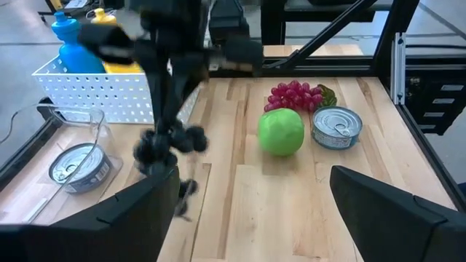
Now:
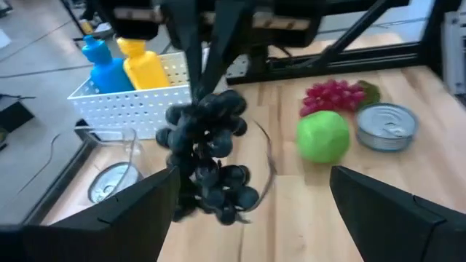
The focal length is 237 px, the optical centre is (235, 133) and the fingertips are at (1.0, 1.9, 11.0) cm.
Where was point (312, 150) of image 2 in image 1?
[271, 143]
